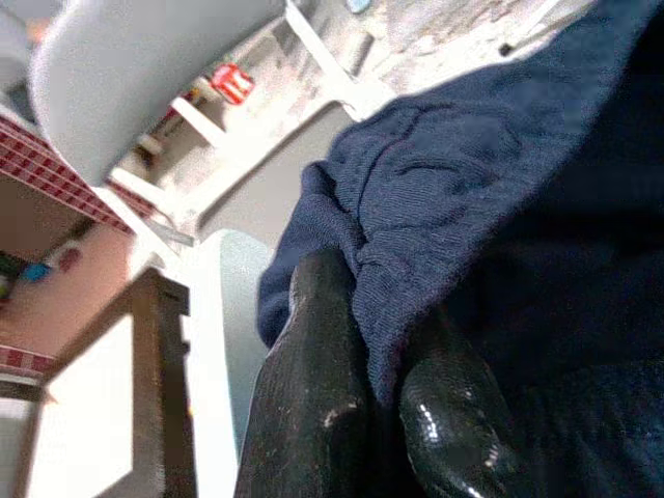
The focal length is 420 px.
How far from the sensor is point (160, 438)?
54.2cm

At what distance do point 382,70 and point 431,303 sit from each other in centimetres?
139.7

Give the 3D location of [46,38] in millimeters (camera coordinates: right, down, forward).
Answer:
(-409, -297, 587)

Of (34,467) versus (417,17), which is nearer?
(34,467)

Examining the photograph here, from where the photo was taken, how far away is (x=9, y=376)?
90.1 centimetres

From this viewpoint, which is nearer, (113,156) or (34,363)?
(113,156)

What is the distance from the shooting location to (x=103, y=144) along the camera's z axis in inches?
25.44

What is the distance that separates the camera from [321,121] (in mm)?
677

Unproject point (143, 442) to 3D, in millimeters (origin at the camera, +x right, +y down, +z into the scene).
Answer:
(-257, 258, 557)

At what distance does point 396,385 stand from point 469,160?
4.2 cm

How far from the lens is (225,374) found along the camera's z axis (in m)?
0.224

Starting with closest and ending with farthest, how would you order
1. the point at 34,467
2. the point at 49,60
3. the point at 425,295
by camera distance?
the point at 425,295 → the point at 49,60 → the point at 34,467

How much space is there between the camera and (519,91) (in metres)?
0.087

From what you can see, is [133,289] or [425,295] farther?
[133,289]

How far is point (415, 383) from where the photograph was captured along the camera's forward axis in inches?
2.24

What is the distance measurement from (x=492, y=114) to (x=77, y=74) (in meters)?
0.692

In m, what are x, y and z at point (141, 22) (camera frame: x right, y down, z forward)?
(-0.265, -0.310, 0.567)

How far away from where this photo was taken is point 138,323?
695 millimetres

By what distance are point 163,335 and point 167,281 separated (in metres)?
0.125

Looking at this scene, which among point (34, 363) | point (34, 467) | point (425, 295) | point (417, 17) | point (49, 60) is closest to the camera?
point (425, 295)

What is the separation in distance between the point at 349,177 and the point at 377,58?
1410 millimetres

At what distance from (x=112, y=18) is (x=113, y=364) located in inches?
20.60

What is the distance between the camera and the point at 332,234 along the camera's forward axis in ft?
0.301
